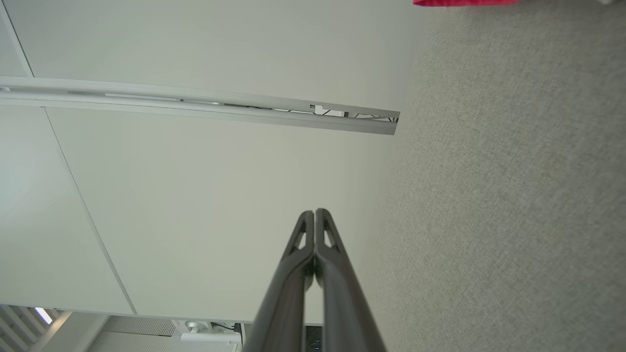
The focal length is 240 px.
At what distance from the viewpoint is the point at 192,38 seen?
55.8cm

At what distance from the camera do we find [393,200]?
0.354 metres

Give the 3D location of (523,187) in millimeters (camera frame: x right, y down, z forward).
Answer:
(129, 7, 144)

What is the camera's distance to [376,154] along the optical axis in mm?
699

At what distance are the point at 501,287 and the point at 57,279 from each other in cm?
161.6

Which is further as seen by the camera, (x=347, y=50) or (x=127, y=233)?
(x=127, y=233)

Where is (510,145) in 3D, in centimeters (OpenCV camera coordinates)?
(13.1, -2.0, 15.6)

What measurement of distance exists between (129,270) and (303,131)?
941 millimetres

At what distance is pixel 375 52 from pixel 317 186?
1.309ft

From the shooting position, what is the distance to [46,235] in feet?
2.906

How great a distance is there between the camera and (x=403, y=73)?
59.6 cm

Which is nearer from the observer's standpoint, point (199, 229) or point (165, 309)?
point (199, 229)

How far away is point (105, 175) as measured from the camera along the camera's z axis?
0.739m

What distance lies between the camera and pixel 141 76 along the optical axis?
1.952 feet

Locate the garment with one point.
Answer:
(464, 1)

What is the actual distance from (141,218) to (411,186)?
90.2cm

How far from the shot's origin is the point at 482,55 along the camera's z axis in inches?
7.50
